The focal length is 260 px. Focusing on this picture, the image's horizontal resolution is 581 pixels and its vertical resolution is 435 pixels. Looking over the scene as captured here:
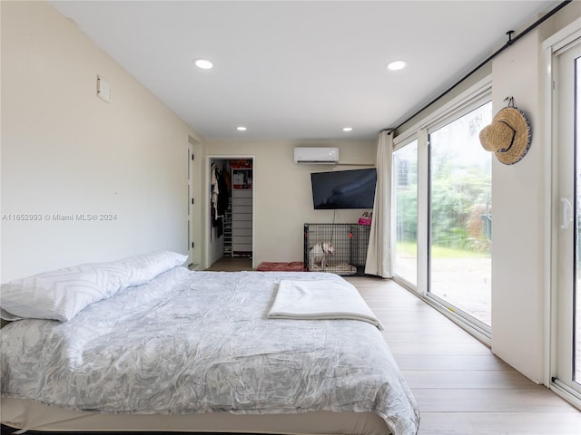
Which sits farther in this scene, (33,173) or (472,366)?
(472,366)

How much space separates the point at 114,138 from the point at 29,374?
1.70 m

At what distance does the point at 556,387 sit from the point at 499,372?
27 cm

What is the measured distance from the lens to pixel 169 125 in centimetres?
313

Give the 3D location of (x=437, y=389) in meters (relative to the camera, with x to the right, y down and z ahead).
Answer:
(0.88, 1.04, 1.58)

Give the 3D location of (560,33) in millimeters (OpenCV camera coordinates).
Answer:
(1559, -1061, 1516)

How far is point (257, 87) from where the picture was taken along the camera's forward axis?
102 inches

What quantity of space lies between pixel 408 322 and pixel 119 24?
10.9ft

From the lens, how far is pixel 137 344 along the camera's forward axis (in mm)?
1098

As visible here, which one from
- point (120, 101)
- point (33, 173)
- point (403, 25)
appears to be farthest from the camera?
point (120, 101)

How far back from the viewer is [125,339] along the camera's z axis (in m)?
1.14

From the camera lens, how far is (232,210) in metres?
6.39

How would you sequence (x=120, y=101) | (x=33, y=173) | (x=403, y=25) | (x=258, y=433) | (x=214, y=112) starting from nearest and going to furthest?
(x=258, y=433) → (x=33, y=173) → (x=403, y=25) → (x=120, y=101) → (x=214, y=112)

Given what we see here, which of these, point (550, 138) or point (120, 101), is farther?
point (120, 101)

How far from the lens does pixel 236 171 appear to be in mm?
6336

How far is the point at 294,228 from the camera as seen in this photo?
4723 mm

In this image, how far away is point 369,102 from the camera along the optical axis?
9.82 ft

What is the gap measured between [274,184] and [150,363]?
152 inches

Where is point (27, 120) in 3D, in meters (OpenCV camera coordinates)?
(-1.40, -0.51, 1.39)

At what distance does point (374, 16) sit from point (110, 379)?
2318 millimetres

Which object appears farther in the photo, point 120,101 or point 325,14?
point 120,101

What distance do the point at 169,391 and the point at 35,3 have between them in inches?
83.1

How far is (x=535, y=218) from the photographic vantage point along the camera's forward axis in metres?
1.63
